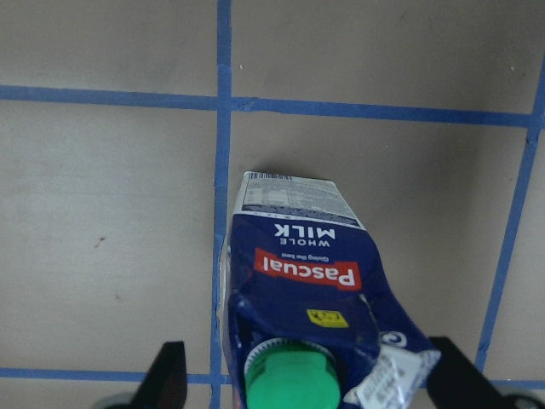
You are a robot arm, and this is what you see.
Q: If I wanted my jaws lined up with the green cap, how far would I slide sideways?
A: The left/right displacement of the green cap relative to the tool tip is 0.7 centimeters to the left.
